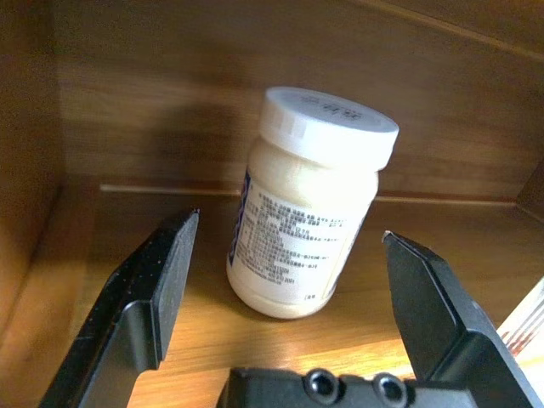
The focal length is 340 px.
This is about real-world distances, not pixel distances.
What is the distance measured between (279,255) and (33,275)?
0.11 meters

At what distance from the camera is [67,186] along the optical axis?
0.21m

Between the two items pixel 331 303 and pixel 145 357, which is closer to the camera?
pixel 145 357

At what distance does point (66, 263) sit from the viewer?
0.521 feet

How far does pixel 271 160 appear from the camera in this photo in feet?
0.42

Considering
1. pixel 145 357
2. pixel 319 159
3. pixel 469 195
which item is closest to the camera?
pixel 145 357

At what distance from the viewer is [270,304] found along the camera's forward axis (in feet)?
0.50

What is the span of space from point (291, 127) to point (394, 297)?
6.6cm

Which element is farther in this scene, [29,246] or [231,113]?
[231,113]

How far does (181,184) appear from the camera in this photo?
0.763 ft

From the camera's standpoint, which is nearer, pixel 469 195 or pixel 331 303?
pixel 331 303

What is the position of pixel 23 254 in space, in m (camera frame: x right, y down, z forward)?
(-0.108, 0.021, 0.144)

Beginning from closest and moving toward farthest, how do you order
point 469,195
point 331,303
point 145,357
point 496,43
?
point 145,357, point 331,303, point 496,43, point 469,195

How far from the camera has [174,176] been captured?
0.749 ft

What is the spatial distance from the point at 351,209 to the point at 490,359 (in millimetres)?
70

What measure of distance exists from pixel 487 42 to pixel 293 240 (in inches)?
9.08

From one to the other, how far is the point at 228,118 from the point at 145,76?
0.05m

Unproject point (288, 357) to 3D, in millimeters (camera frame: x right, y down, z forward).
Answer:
(7, 66, 144)

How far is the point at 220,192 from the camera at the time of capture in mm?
243

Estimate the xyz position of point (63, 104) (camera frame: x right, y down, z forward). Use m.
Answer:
(-0.116, -0.057, 0.185)

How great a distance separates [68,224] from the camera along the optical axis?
18.2cm

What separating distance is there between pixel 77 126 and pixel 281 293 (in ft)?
0.50

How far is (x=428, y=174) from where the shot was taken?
1.035ft
